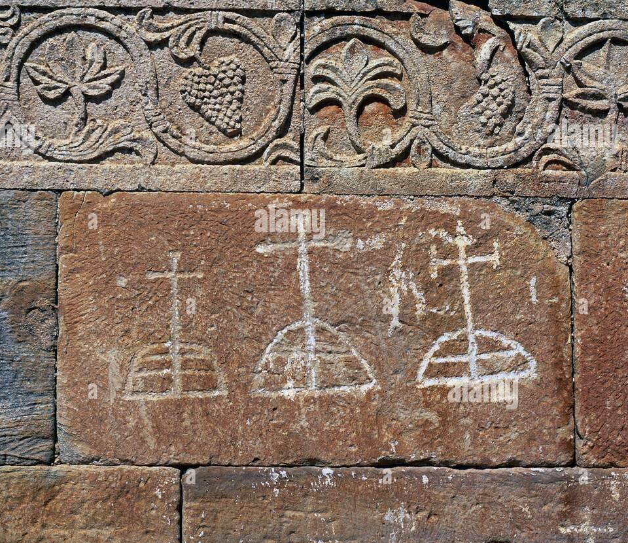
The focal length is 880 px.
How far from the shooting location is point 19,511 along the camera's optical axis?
344cm

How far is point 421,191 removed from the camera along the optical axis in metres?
3.65

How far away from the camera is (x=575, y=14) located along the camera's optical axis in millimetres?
3750

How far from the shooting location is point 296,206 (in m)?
3.59

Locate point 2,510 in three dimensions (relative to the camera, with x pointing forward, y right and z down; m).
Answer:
(3.43, -1.22, 0.94)

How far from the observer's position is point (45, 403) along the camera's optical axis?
3.47 metres

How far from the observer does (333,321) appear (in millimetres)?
3577

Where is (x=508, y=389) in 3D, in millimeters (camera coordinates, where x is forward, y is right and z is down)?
(3609, 793, 481)

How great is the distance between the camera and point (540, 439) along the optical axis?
360 centimetres

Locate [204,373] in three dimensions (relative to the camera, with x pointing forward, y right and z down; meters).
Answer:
(3.52, -0.44, 0.41)

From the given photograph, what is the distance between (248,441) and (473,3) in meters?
2.07

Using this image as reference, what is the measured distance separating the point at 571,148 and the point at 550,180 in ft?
0.58

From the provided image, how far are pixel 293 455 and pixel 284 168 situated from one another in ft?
3.84

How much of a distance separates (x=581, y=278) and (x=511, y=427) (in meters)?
0.68

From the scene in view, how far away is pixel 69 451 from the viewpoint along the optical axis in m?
3.47

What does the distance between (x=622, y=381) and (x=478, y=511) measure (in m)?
0.80

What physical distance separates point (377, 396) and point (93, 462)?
1164 mm

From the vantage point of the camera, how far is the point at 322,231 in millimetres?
3590
